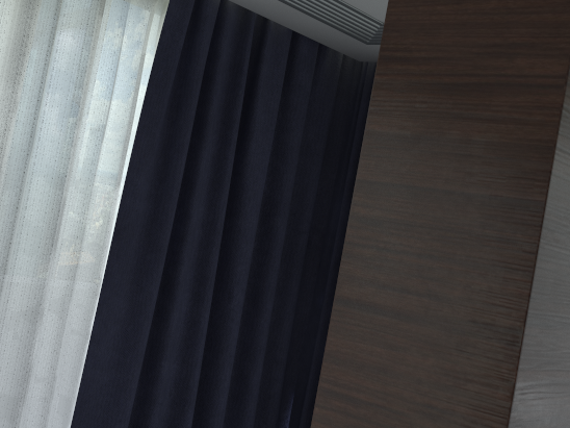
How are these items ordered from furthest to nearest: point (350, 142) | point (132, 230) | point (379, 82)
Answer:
point (350, 142), point (132, 230), point (379, 82)

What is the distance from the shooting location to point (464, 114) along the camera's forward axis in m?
2.05

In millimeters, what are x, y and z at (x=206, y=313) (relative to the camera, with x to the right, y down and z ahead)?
(-296, 377, 3494)

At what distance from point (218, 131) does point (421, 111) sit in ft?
4.87

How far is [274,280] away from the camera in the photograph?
3.78 metres

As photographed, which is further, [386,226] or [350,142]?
[350,142]

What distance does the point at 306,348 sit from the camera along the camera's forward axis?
403 centimetres

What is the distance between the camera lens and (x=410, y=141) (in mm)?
2137

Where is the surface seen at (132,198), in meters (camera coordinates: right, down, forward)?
(-0.53, -0.05, 3.21)

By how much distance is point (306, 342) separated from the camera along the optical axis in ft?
13.2

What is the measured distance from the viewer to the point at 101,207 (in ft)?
10.4

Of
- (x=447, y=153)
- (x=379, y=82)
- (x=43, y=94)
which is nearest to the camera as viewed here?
(x=447, y=153)

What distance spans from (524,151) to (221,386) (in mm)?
2000

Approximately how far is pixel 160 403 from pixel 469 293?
1.74 meters

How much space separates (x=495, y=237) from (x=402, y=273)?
25 cm

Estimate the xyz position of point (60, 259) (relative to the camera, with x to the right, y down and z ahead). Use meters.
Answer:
(-0.74, 0.15, 3.08)

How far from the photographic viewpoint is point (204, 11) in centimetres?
333

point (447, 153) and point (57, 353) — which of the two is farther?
point (57, 353)

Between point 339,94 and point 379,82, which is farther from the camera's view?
point 339,94

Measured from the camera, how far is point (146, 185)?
326 centimetres

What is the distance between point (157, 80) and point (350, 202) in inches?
44.4

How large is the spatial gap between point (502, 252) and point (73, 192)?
1.64 metres

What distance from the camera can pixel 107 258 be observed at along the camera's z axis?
3160mm
